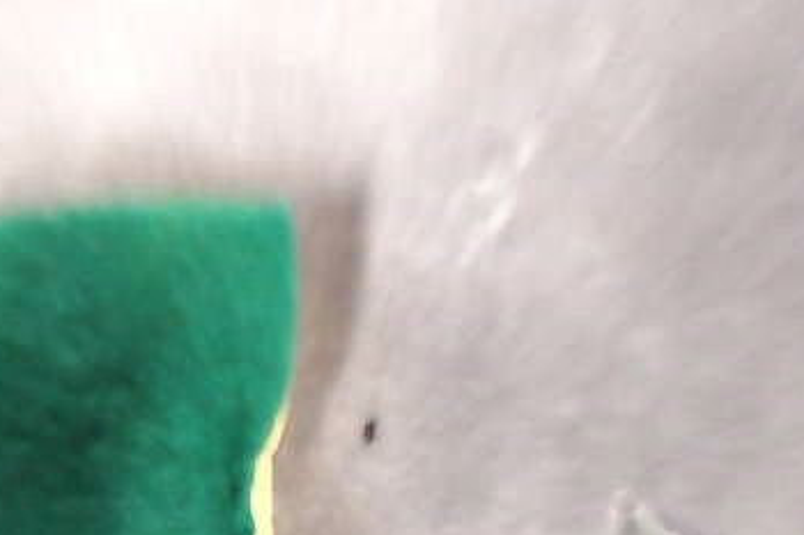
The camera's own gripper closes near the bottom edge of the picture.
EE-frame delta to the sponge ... 2.4 cm to the left / 1.4 cm up / 1.9 cm forward.
